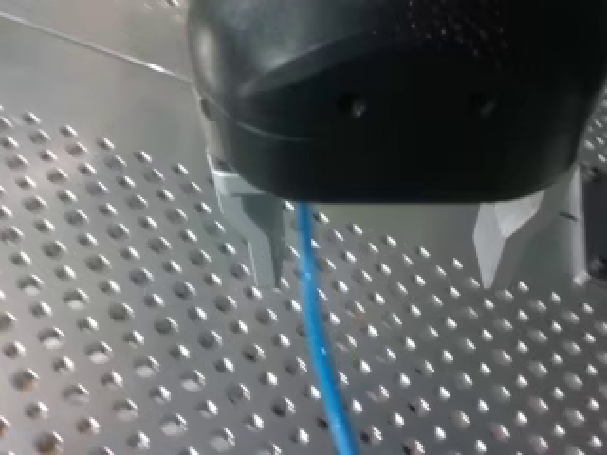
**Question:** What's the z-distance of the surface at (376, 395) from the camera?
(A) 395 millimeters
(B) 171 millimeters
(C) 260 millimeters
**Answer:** (C)

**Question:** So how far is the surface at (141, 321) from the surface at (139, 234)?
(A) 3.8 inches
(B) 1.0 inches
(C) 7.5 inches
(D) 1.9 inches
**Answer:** (D)

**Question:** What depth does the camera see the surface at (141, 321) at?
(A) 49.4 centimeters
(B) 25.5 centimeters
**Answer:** (B)

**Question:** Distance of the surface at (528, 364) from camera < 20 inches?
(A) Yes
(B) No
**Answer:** (A)

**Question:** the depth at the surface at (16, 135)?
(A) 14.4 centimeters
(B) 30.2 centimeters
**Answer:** (B)

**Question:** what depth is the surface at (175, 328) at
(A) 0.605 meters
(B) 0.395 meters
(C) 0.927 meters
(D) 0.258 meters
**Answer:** (D)

